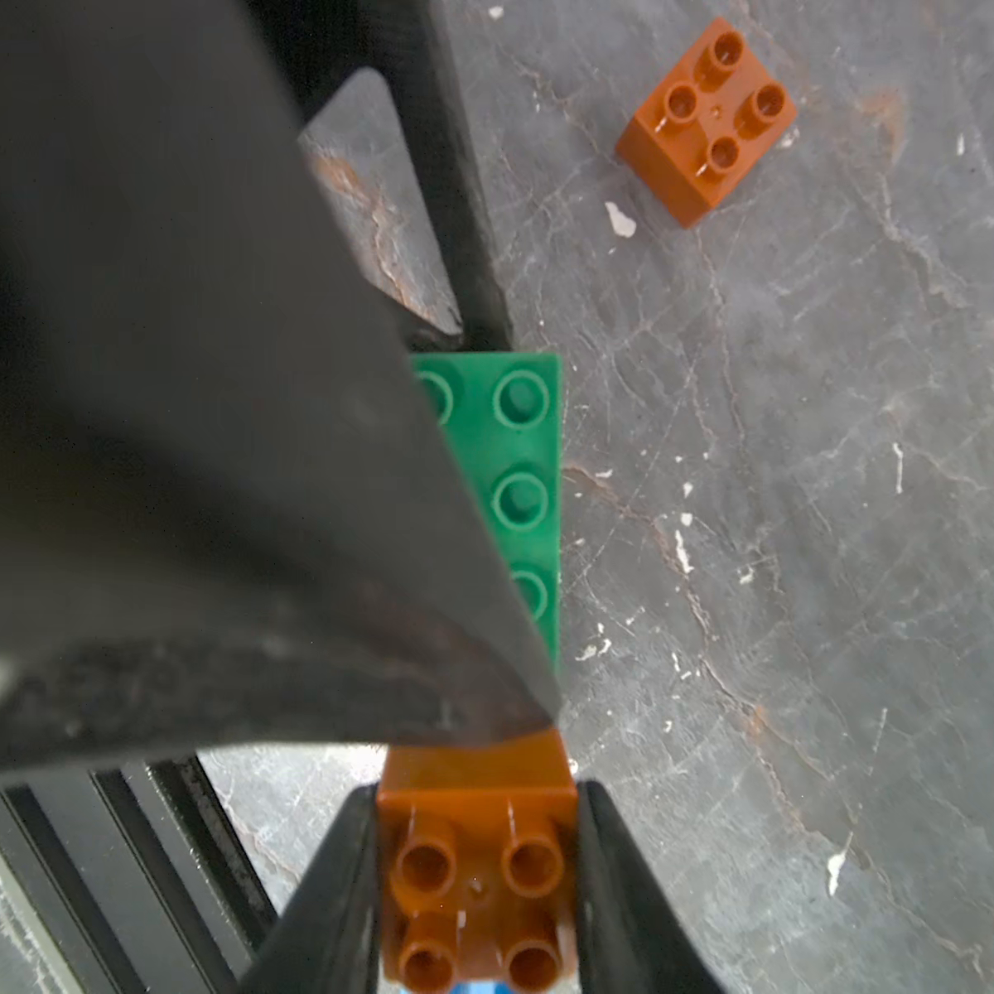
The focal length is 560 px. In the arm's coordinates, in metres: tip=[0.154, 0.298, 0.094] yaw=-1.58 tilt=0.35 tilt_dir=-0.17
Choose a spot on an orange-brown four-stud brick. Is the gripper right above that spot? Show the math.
Orange-brown four-stud brick: pixel (478, 860)
Spot straight below the gripper: (477, 813)
Error right in the image ≈ -0.001 m
Error up in the image ≈ 0.002 m
Image right, in the arm's axes = (cos(yaw), sin(yaw)) = (cos(-1.58), sin(-1.58)) = (-0.009, -1.000)
Image up, in the arm's axes = (-sin(yaw), cos(yaw)) = (1.000, -0.009)
Move = error right × image right + error up × image up = -0.001 × (-0.009, -1.000) + 0.002 × (1.000, -0.009) = (0.002, 0.001) m
Goal = tip + move = (0.154, 0.298) + (0.002, 0.001) = (0.156, 0.299) m
Length of the move = √(0.002² + 0.001²) = 0.002 m
Lined up (within 0.02 m)? 0.002 < 0.02, so yes
